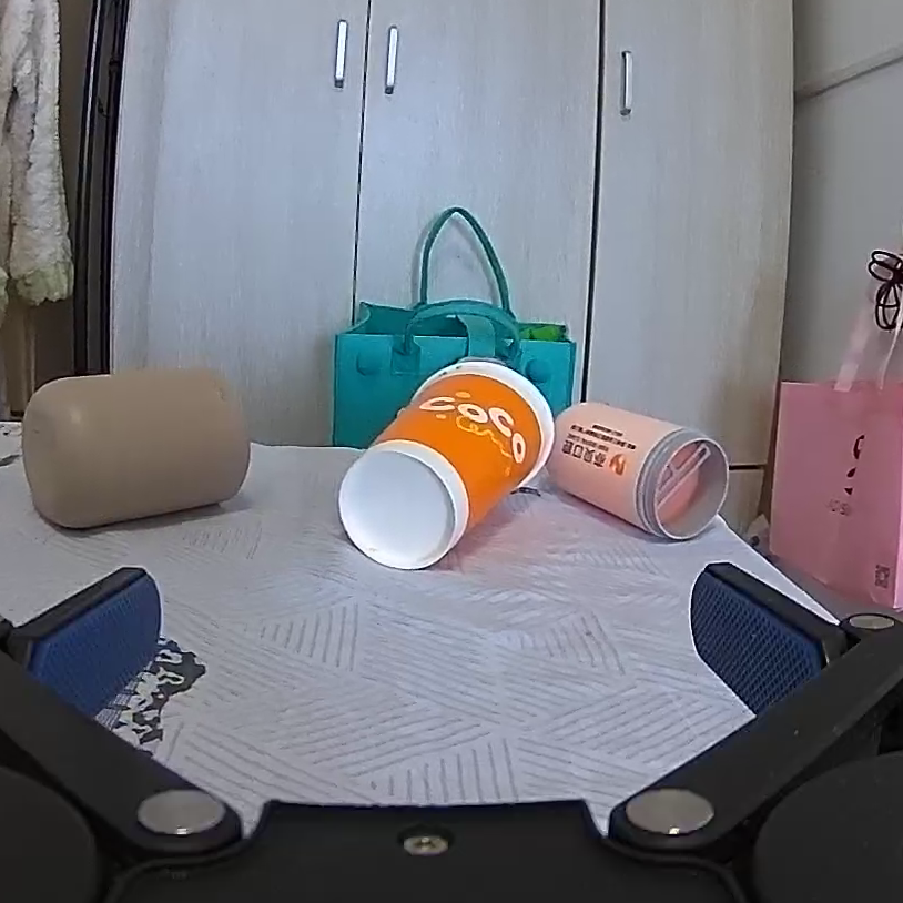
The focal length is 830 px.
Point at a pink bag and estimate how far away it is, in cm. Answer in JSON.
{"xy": [859, 447], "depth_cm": 91.8}
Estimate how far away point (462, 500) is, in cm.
36.7
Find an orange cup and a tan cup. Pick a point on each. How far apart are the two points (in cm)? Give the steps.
Orange cup: pixel (470, 437), depth ~ 39.8 cm
Tan cup: pixel (649, 473), depth ~ 42.2 cm
Difference in the image plane ~ 9.8 cm
Depth difference = 42.2 - 39.8 = 2.4 cm
Total distance = sqrt(difference in the image plane**2 + depth difference**2) = sqrt(9.8**2 + 2.4**2) = 10.1 cm
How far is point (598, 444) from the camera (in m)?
0.46
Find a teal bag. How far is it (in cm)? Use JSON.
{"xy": [391, 352], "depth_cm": 97.5}
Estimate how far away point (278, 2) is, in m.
1.07
